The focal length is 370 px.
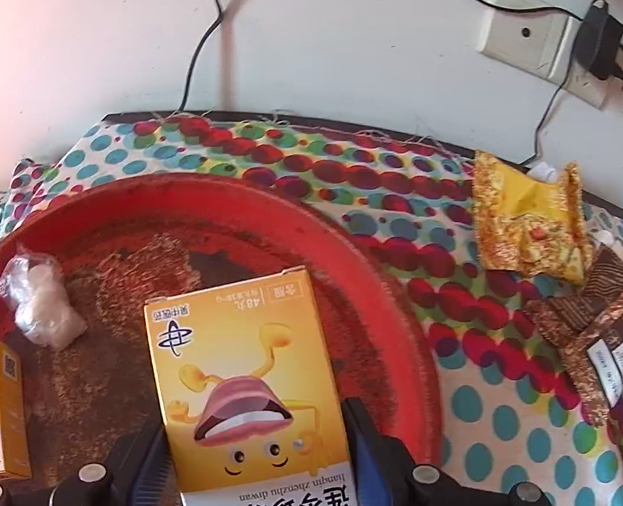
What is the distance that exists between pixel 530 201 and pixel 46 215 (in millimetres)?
378

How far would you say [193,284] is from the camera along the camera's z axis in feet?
0.779

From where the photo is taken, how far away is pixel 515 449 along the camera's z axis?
0.187 m

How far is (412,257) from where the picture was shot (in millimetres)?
273

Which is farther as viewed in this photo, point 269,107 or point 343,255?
point 269,107

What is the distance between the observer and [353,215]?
0.965 ft

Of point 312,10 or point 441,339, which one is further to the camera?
point 312,10

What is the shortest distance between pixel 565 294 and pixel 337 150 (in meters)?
0.255

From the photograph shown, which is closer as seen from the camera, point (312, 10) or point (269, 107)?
point (312, 10)

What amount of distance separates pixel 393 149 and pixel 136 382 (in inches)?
12.52

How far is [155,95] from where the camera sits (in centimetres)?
37.6

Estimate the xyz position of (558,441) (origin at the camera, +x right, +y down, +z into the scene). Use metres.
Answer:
(0.184, 0.122, 0.191)

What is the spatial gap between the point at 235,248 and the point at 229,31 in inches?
9.29

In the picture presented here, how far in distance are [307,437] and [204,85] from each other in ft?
1.267

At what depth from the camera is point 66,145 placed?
42.4 cm

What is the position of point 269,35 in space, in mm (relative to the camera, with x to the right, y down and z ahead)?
(-33, -222, 322)

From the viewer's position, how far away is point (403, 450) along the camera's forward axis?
0.080m

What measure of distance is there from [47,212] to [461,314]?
0.313 meters

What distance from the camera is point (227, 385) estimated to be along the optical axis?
0.093m

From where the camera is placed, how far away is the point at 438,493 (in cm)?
6.2

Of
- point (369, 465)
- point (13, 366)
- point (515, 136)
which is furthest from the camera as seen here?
point (515, 136)

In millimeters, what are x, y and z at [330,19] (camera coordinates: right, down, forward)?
(27, -230, 305)

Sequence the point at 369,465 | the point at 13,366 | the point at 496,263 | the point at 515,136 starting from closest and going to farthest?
the point at 369,465 < the point at 13,366 < the point at 496,263 < the point at 515,136
